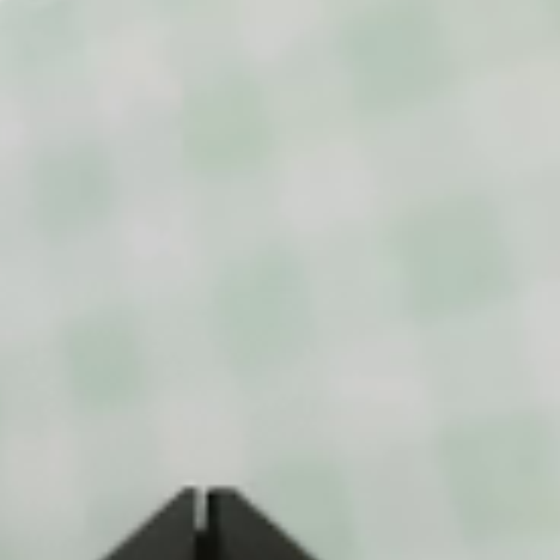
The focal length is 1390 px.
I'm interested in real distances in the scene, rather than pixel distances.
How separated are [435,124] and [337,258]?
5.9cm

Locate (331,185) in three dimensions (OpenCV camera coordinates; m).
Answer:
(0.019, -0.035, 0.513)

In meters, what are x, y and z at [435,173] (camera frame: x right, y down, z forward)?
(0.054, -0.037, 0.493)

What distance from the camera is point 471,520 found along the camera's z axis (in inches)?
18.70

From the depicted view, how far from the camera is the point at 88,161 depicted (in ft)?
1.872

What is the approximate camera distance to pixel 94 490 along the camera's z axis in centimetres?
55.0

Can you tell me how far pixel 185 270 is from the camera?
1.772 ft

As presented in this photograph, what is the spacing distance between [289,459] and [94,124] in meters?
0.164

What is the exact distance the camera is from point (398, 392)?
49.2 cm

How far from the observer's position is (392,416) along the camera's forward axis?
0.492 metres

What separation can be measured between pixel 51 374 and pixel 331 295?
0.130 meters

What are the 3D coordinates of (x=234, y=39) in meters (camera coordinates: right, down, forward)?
(-0.018, -0.094, 0.542)

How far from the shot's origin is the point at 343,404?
0.502 m

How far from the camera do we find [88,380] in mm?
557

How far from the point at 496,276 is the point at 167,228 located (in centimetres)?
13.7

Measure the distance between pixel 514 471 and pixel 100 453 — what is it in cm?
16.9

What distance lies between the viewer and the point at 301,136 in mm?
521

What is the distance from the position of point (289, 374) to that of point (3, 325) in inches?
5.45
